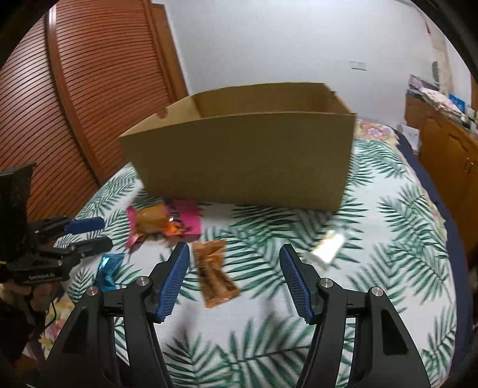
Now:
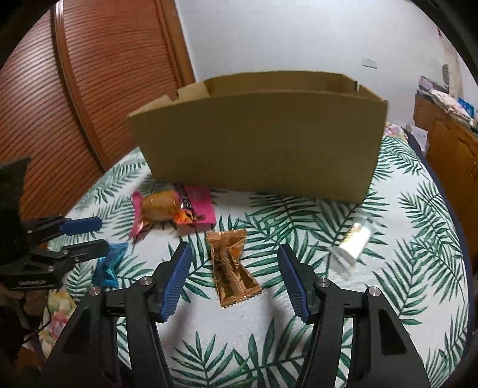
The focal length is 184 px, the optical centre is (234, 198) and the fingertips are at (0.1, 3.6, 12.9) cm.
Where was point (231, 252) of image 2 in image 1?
[213, 260]
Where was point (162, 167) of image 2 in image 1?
[154, 181]
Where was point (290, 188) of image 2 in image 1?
[270, 199]
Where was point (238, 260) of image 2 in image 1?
[220, 266]
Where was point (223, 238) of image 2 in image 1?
[207, 247]
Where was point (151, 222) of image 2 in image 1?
[144, 234]
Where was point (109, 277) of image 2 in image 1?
[108, 284]
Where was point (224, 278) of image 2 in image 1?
[208, 283]
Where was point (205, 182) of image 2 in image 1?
[193, 196]
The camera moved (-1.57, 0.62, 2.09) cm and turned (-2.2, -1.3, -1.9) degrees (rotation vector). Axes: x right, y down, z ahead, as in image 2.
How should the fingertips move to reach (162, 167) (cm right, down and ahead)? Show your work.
Same point in image 1: (154, 181)
Lens distortion: small
With the camera's turn undone = (154, 181) rotated by (2.2, 1.3, 1.9) degrees = (159, 171)
Parallax in y = 171 - 167 = 4 px, too small to triangulate
Estimated depth ≈ 25.6 cm
Right of the camera ≈ -10.5 cm
Down from the camera ≈ -4.5 cm
From the fingertips = (right, down, depth) - fingertips = (-10.5, -4.5, 25.6) - (0.1, 3.6, 12.9) = (-10.6, -8.1, 12.7) cm
Between the fingers? no
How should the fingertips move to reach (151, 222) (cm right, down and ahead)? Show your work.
Same point in image 1: (144, 234)
Lens distortion: too large to triangulate
Estimated depth ≈ 20.9 cm
Right of the camera ≈ -10.2 cm
Down from the camera ≈ 3.1 cm
From the fingertips = (right, down, depth) - fingertips = (-10.2, 3.1, 20.9) - (0.1, 3.6, 12.9) = (-10.3, -0.5, 8.0) cm
Between the fingers? no
